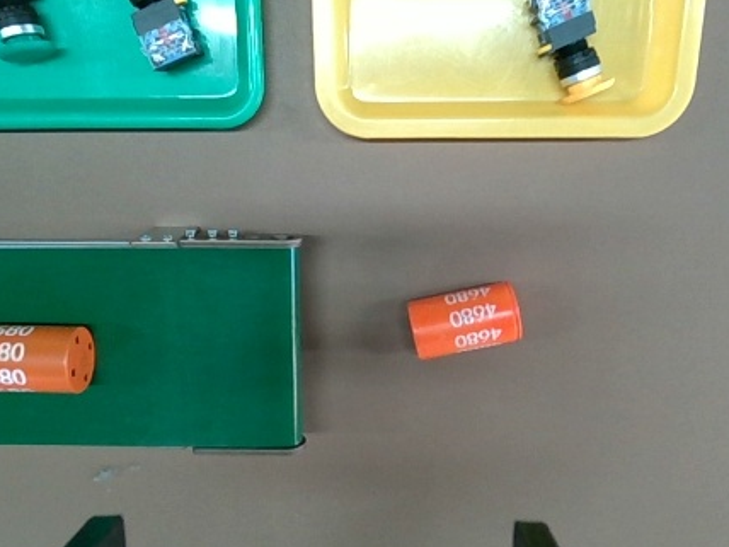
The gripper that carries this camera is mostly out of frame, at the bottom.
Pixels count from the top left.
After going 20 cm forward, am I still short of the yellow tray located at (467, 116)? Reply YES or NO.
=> YES
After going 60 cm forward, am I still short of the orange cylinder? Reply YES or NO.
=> NO
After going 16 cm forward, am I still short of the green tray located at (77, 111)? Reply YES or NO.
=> YES
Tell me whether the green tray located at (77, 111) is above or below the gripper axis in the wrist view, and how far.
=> up by 15.6 cm
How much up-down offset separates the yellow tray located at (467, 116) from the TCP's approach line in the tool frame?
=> up by 15.2 cm
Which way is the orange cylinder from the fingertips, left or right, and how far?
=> left by 22.1 cm
